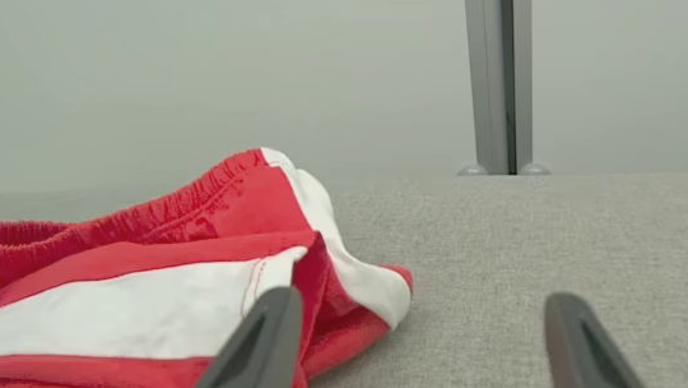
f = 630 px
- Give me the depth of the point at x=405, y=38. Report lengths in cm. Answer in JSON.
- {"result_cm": 68.6}
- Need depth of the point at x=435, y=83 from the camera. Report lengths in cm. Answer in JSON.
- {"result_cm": 69.6}
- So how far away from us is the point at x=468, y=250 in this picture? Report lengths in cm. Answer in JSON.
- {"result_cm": 31.5}
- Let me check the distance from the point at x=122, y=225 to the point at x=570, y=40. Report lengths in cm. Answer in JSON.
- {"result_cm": 50.0}
